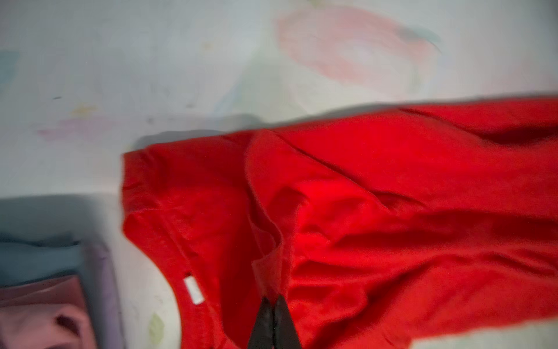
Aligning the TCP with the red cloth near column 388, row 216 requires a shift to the right.
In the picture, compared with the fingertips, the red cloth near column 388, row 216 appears higher.
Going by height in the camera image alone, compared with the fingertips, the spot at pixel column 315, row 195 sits higher.
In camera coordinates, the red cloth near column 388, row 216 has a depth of 203 millimeters.
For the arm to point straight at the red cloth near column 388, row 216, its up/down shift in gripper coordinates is 34 millimeters down.
